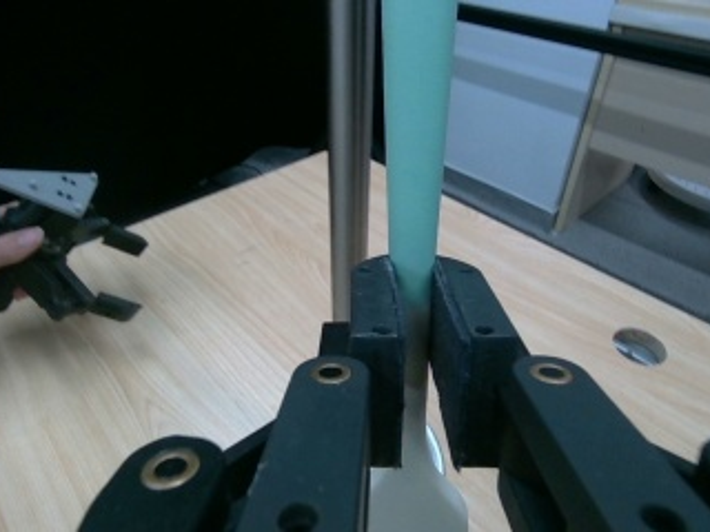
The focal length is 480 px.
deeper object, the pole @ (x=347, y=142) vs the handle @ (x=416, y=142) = pole
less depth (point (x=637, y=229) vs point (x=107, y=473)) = point (x=107, y=473)
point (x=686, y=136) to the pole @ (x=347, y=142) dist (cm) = 150.6
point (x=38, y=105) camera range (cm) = 108.7
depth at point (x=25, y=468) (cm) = 37.5
